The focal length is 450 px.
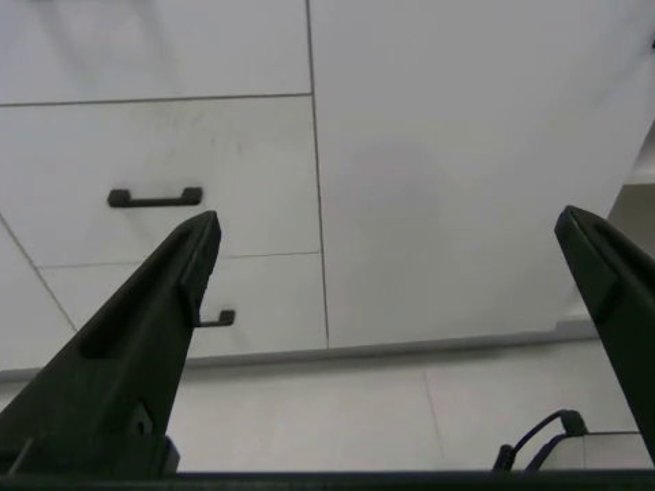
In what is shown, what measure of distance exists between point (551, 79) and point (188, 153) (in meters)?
0.40

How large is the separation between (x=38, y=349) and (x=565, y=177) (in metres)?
0.79

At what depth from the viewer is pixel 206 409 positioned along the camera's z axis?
77.6 centimetres

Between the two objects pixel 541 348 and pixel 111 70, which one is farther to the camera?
pixel 541 348

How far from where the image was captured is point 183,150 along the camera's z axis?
0.50 m

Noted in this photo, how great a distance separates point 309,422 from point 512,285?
40.1 cm

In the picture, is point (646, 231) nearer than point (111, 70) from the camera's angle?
No

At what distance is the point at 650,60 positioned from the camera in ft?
1.46

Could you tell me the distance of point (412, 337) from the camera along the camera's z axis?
725mm

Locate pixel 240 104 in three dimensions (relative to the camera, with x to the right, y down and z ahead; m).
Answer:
(-0.088, -0.144, 0.466)

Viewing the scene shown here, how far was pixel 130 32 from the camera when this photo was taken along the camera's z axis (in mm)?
422

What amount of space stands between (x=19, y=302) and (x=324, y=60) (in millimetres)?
534

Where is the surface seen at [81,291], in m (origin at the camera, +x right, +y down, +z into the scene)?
(-0.334, 0.062, 0.633)

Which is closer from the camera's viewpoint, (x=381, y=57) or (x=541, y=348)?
(x=381, y=57)

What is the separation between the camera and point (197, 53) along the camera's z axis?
43.4cm

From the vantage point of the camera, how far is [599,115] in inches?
19.02

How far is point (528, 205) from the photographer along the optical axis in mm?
560

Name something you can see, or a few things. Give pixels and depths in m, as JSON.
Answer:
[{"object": "drawers", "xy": [130, 177], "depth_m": 0.521}]
